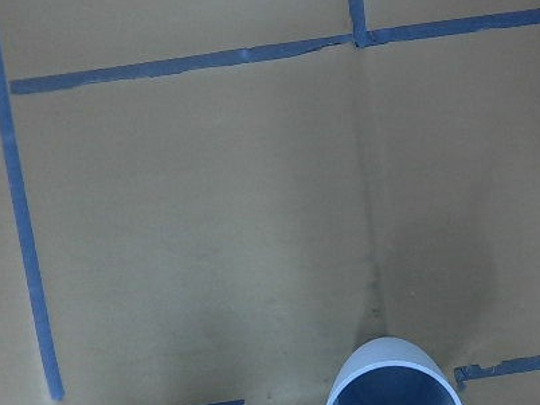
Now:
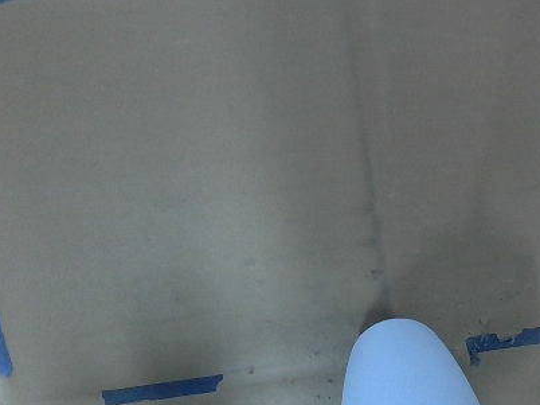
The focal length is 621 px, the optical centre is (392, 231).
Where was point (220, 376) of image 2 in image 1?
[242, 400]
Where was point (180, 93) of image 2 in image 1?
[215, 161]
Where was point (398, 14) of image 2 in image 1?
[395, 98]
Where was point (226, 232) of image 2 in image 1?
[250, 276]
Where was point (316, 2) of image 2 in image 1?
[329, 88]
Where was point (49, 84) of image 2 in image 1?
[107, 153]
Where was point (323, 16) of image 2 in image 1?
[334, 100]
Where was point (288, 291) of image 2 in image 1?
[301, 327]
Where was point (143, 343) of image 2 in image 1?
[177, 372]
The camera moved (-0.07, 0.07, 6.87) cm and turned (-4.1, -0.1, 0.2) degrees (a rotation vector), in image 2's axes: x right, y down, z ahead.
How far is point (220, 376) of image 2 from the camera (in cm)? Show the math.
In image 1: (242, 400)
Lens distortion: small
With the camera's turn undone = (242, 400) rotated by (4.1, 0.1, -0.2) degrees = (246, 354)
Disparity in x = 246 - 220 = 26 px
Pixels from centre = 246 - 392 = -146 px
Depth = (focal length · move right - pixels from centre · move ahead) / disparity = (621 · (-0.07) - (-146) · 6.87) / 26 = (-43.47 - (-1003.02)) / 26 = 959.55 / 26 = 36.9 cm
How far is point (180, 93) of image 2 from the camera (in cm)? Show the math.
In image 1: (215, 161)
Lens distortion: small
With the camera's turn undone = (215, 161) rotated by (4.1, 0.1, -0.2) degrees = (214, 116)
Disparity in x = 214 - 180 = 34 px
Pixels from centre = 214 - 392 = -178 px
Depth = (focal length · move right - pixels from centre · move ahead) / disparity = (621 · (-0.07) - (-178) · 6.87) / 34 = (-43.47 - (-1222.86)) / 34 = 1179.39 / 34 = 34.7 cm
